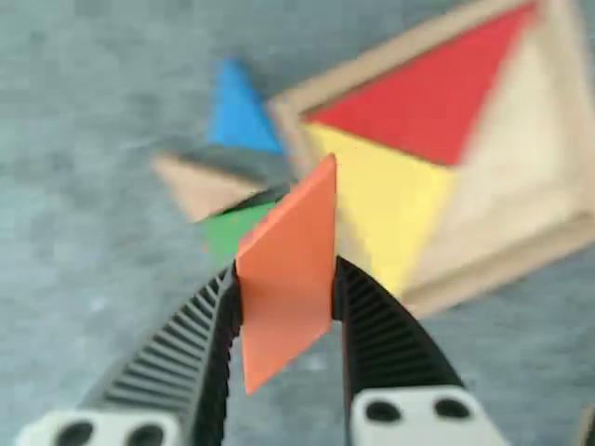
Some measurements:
The distance from the camera to the square wooden tray located at 503,266 comes out to 186 mm.
Measured from the camera, the table located at 74,139 is 177 mm away.
The real-world distance between the green square located at 229,233 and the light blue triangle located at 238,113 is approximately 50 mm.
The spot at pixel 113,157 and the square wooden tray located at 503,266 are 174 mm apart.
The distance from the camera to the green square located at 229,233 comes out to 182 mm.
Looking through the camera, the tan triangle located at 198,185 is about 180 mm away.
